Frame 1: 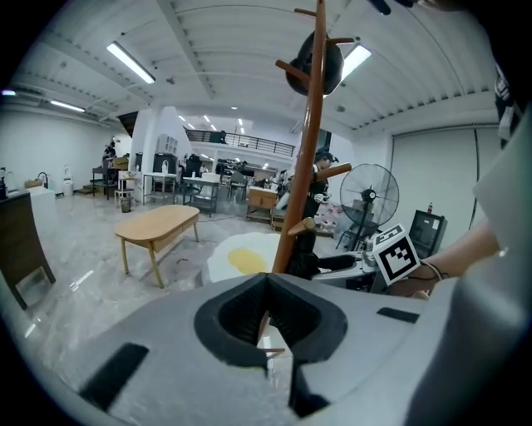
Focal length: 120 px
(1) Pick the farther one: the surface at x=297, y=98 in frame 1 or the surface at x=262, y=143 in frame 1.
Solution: The surface at x=262, y=143 in frame 1
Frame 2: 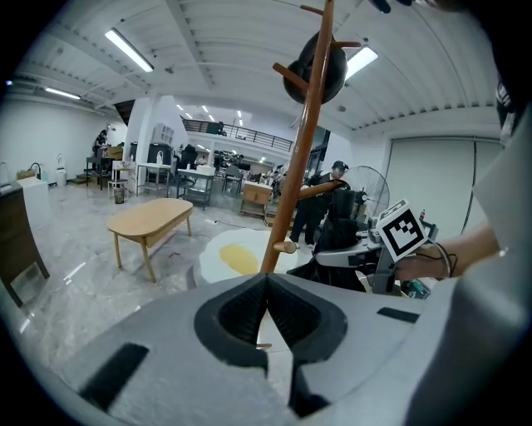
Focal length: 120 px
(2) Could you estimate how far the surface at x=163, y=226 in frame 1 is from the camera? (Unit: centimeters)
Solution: 85.4 cm
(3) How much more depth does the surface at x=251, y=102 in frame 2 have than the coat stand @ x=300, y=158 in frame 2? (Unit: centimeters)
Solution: 222.3 cm
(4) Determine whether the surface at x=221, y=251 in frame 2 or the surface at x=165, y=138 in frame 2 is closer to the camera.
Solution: The surface at x=221, y=251 in frame 2
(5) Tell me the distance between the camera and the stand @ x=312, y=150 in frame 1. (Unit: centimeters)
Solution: 20.3 cm
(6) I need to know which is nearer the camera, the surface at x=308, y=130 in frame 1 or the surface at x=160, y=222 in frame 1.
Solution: The surface at x=308, y=130 in frame 1
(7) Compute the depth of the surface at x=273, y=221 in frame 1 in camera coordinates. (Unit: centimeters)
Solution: 268.9 cm
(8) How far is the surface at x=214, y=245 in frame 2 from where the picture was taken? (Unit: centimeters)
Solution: 117.9 cm
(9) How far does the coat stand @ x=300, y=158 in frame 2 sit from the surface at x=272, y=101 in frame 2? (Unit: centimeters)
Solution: 333.0 cm
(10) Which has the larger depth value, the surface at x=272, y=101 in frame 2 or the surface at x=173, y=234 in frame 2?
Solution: The surface at x=272, y=101 in frame 2
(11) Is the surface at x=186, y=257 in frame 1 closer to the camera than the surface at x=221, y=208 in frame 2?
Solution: Yes
